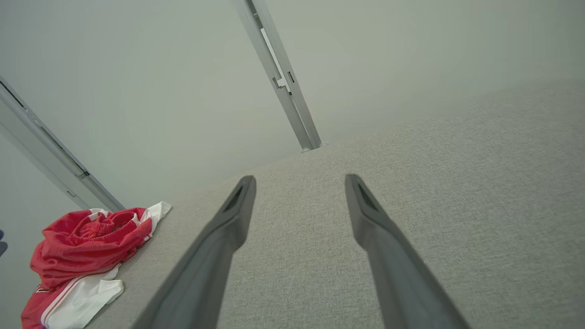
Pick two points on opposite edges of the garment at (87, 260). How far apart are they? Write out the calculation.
Actual span ≈ 13.2 cm
Opposite edges: (45, 236), (115, 276)
Span in pixels = √((115 - 45)² + (276 - 236)²) = 81 px
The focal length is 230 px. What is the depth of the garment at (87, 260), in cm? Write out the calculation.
Depth = focal length × actual span / span in pixels = 230 × 13.2 / 81 = 37.5 cm
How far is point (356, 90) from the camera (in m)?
0.696
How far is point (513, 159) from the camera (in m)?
0.252
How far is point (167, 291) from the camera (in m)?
0.057
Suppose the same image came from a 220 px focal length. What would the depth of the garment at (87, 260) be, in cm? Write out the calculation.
Depth = focal length × actual span / span in pixels = 220 × 13.2 / 81 = 35.9 cm
